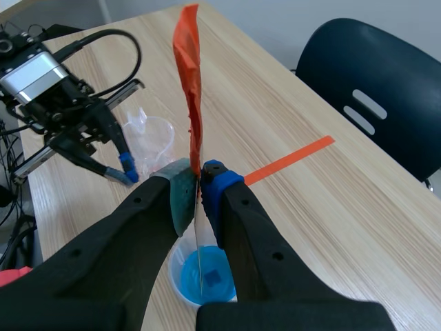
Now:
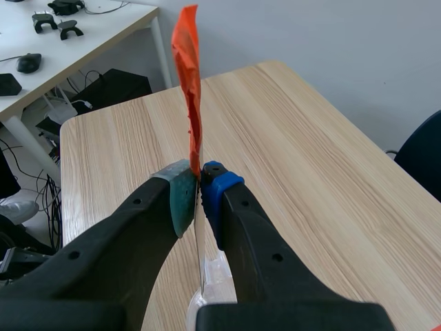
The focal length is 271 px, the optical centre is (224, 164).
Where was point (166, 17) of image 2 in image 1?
out of view
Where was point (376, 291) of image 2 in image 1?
[258, 139]
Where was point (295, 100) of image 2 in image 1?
[213, 28]
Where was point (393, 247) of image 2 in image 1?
[274, 115]
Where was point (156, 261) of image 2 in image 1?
on the gripper
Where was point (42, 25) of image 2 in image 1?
out of view
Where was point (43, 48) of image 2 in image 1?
out of view
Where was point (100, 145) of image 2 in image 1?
hidden
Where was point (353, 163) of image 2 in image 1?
[253, 68]
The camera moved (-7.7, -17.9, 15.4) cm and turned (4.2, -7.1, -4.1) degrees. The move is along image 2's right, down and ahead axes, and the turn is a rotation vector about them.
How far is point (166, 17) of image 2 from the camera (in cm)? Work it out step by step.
Match in image 1: out of view, so can't triangulate
Estimated depth ~ 111.2 cm
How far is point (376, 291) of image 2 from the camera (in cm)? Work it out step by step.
Match in image 1: (258, 139)
Lens distortion: small
With the camera's turn undone = (258, 139) rotated by (-4.2, 7.1, 4.1) degrees = (294, 162)
Disparity in y = 162 - 291 = -129 px
Pixels from centre = 162 - 164 = -2 px
Depth = (focal length * move down - pixels from centre * move ahead) / disparity = (271 * (-17.9) - (-2) * 15.4) / (-129) = (-4850.9 - (-30.8)) / (-129) = -4820.1 / (-129) = 37.4 cm
